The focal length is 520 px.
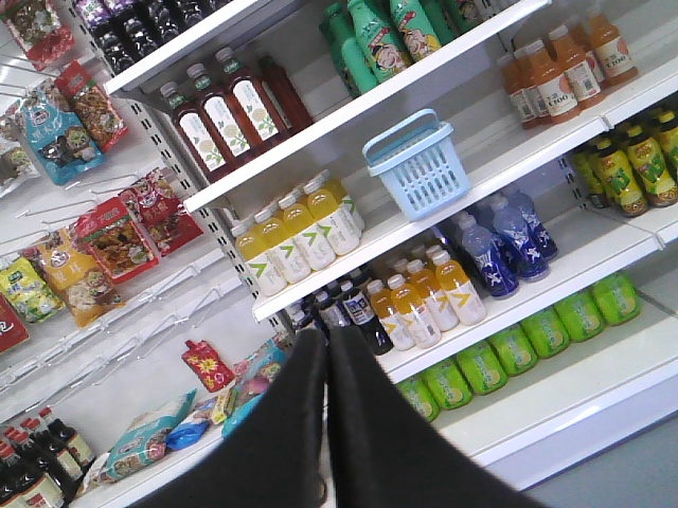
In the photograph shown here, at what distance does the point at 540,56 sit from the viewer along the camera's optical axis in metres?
1.205

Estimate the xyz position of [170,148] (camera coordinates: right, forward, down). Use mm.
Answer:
(-438, 1478, -240)

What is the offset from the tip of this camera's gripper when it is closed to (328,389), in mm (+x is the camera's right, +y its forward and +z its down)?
(0, -19, 0)

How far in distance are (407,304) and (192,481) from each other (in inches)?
46.57

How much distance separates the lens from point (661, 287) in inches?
55.08

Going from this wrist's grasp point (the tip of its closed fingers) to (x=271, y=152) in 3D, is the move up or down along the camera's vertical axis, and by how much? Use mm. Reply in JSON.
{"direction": "up", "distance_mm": 205}

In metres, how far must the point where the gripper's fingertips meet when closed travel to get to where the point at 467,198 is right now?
1.078

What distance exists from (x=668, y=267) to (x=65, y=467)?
66.50 inches

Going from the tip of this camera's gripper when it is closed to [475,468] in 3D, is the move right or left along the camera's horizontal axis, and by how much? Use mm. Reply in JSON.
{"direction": "right", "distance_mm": 19}

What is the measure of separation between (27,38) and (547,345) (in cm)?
155.9

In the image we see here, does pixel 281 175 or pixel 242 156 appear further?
pixel 281 175

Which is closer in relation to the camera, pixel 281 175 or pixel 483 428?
pixel 483 428

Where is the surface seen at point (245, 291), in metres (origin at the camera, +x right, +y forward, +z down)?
(-0.210, 1.366, 0.150)

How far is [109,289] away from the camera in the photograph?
1334mm

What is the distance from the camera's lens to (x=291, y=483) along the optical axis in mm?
62

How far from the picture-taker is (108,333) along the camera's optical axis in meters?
1.391

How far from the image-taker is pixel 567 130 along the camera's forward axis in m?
1.152

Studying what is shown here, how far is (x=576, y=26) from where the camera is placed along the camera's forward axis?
4.247 feet

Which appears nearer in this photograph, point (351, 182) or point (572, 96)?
point (572, 96)

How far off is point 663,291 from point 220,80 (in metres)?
1.235

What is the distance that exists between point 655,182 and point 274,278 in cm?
90.9

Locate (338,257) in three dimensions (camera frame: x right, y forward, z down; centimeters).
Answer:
(2.9, 121.2, 5.5)

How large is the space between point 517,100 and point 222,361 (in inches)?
40.74

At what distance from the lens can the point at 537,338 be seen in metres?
1.384

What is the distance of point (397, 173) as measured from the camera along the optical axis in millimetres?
1107
